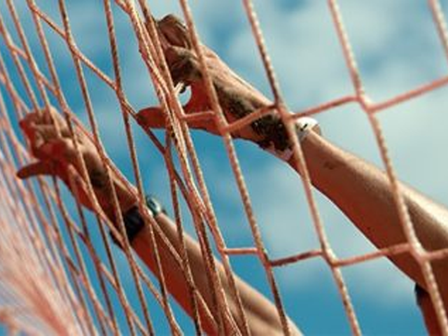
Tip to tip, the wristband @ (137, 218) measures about 8 cm.
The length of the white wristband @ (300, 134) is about 6 cm.
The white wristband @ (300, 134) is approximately 2 cm in width.
